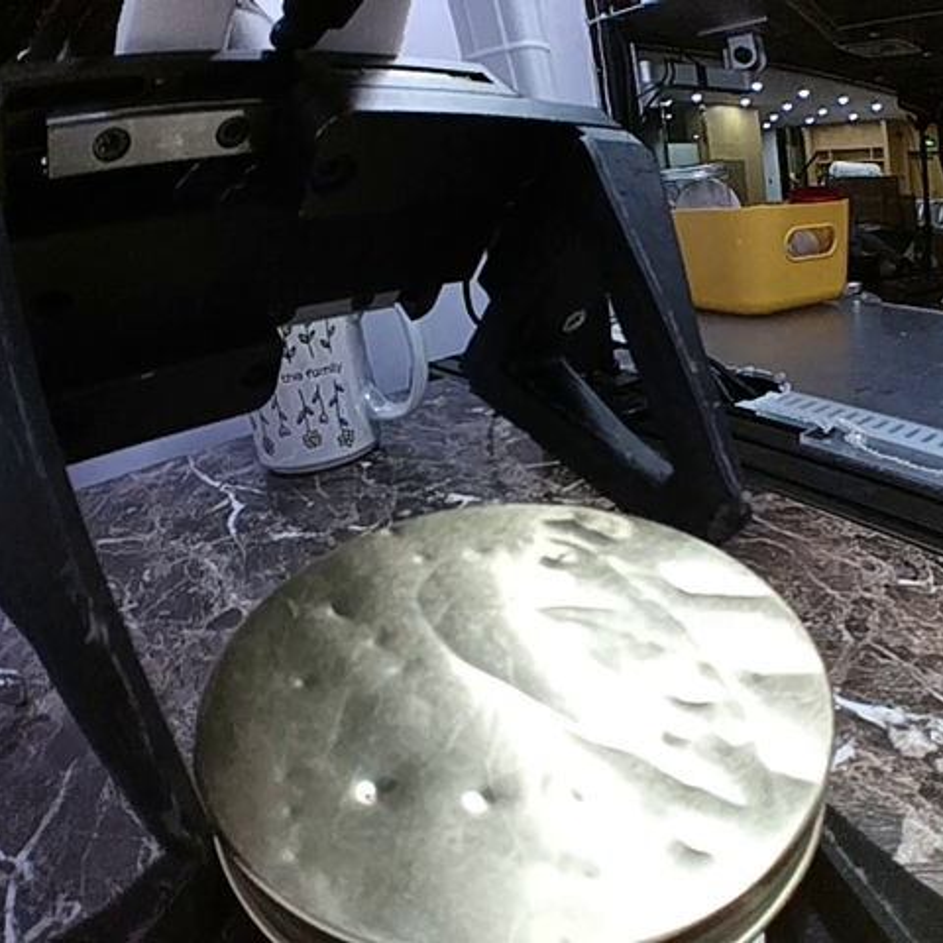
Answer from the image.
[INFO] Gripper-view vertical move to the round gold metal lid: up
[INFO] depth reading for the round gold metal lid: 0.072 metres
